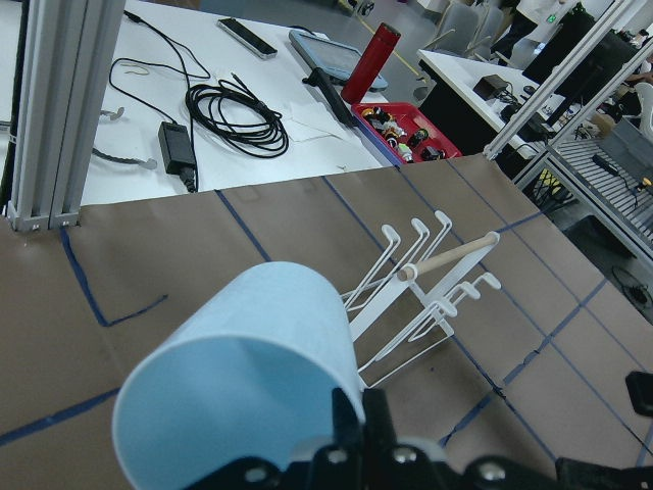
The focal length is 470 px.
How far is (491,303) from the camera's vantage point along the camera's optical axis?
0.894 m

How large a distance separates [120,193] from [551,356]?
799 mm

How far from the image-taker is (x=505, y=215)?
3.903 feet

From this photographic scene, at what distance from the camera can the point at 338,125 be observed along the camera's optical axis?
122.8 centimetres

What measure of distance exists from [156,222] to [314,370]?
1.589ft

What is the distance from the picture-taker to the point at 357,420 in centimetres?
13.6

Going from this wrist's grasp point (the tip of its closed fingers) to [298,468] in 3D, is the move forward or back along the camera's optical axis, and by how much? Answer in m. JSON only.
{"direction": "back", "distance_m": 0.044}

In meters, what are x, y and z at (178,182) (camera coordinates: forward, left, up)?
(0.805, 0.257, 0.110)

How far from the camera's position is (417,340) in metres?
0.726

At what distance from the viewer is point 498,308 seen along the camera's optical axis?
2.938 feet

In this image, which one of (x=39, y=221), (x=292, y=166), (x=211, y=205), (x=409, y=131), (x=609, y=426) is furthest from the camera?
(x=409, y=131)

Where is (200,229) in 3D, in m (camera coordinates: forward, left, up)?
(0.656, 0.178, 0.025)

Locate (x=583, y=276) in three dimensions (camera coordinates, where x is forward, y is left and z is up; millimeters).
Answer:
(1183, -635, -73)

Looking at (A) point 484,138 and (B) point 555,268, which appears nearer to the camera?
(B) point 555,268

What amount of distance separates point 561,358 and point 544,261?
30.4 centimetres

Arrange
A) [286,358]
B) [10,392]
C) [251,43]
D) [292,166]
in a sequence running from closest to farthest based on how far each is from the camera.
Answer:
[286,358], [10,392], [292,166], [251,43]

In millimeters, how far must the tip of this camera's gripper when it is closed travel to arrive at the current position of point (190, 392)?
70

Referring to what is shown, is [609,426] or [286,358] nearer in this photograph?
[286,358]

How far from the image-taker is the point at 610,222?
1704 mm

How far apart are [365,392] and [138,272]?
47.3cm

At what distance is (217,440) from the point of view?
18.2 cm

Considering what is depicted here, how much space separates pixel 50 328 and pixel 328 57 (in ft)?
3.842

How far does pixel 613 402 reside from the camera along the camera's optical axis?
2.882 ft

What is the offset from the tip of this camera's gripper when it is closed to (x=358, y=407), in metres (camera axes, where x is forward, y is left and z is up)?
(-0.019, 0.004, 0.010)

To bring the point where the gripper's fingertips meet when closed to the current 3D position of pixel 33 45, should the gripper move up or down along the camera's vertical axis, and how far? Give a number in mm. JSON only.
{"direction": "up", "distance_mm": 219}

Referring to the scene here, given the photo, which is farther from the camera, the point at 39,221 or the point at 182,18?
the point at 182,18

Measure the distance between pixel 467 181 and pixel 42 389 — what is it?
3.413 ft
